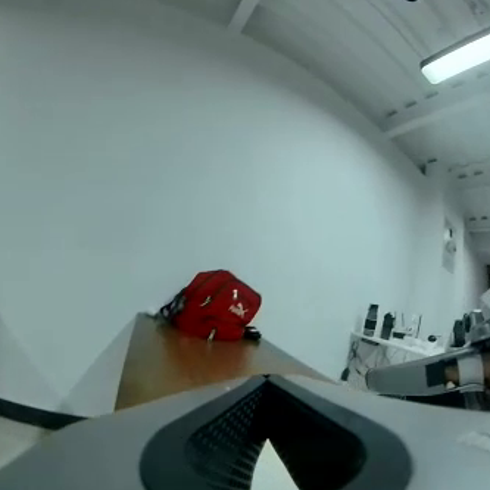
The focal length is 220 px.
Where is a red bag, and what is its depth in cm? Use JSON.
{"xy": [215, 306], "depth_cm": 90.5}
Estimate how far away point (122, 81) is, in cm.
85.3
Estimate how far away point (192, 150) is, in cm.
105.1
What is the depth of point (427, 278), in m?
2.026
